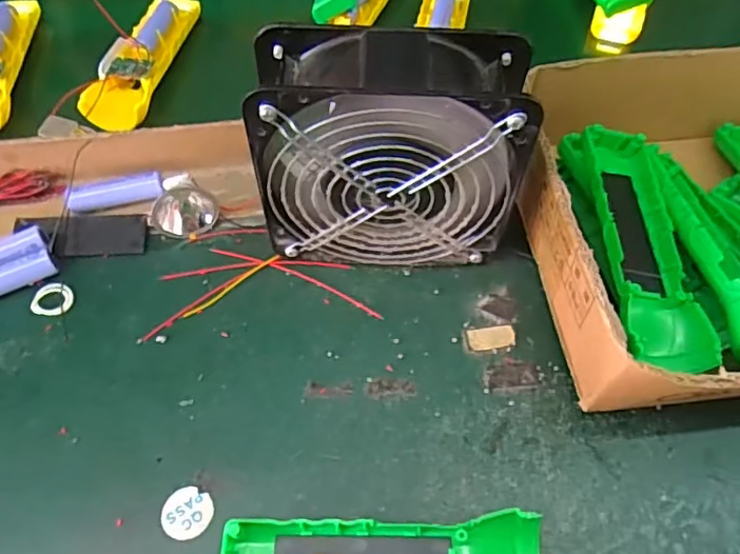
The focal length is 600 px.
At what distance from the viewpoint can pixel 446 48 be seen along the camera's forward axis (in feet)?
1.020

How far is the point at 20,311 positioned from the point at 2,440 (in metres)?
0.088

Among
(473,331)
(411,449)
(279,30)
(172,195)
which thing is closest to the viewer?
(279,30)

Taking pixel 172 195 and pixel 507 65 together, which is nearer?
pixel 507 65

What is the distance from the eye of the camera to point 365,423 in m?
0.355

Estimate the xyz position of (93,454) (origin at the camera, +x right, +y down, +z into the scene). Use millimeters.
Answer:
(-160, 103, 346)

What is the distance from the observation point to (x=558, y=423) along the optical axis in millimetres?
356

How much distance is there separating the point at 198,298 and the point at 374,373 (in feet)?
0.422

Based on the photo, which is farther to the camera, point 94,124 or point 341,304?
point 94,124

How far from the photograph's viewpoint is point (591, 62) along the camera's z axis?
395mm

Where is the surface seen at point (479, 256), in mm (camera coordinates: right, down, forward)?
(73, -14, 398)

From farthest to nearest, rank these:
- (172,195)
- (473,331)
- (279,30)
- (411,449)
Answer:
(172,195) → (473,331) → (411,449) → (279,30)

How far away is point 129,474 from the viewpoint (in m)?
0.340

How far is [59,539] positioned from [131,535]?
3.8 cm

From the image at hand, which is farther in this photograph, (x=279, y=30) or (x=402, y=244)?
(x=402, y=244)

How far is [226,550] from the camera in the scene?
308 millimetres

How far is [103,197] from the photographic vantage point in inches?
16.43

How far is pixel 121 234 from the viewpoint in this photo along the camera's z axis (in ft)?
1.384

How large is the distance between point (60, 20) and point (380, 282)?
2.365ft

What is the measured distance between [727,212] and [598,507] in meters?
0.213

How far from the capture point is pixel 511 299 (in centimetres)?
39.8

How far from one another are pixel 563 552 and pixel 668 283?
161 millimetres

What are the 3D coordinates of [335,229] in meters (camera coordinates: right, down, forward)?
(-0.021, -0.030, 0.372)
